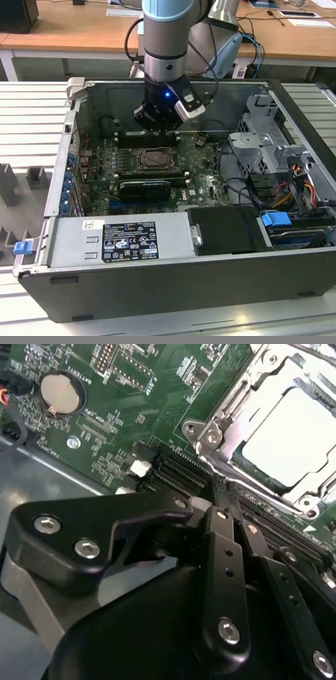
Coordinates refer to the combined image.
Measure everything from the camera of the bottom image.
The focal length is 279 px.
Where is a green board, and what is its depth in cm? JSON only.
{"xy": [146, 407], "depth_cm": 14.9}
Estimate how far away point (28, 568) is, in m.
0.07
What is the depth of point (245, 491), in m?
0.17
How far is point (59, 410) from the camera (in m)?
0.15
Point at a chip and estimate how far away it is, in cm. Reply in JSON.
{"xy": [296, 431], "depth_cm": 14.3}
